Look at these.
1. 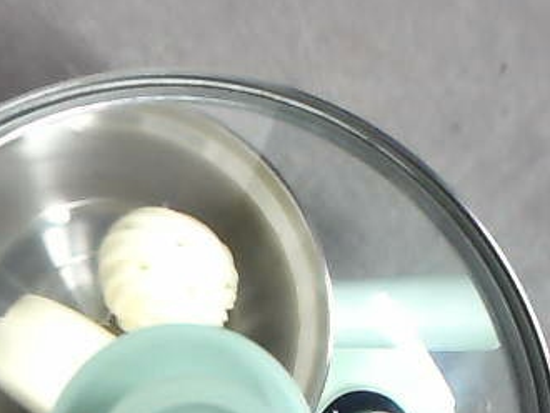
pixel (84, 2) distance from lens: 17.0 inches.
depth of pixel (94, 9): 17.0 inches.
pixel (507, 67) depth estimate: 19.2 inches.
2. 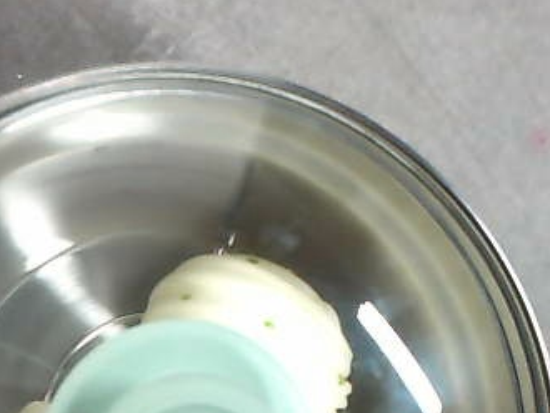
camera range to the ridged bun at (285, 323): 6.9 inches.
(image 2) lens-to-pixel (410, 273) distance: 6.7 inches.
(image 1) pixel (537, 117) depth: 19.0 inches.
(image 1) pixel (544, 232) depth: 18.2 inches.
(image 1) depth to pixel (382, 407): 13.2 inches.
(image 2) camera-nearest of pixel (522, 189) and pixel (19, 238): Pixel (19, 238).
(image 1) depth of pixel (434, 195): 6.3 inches.
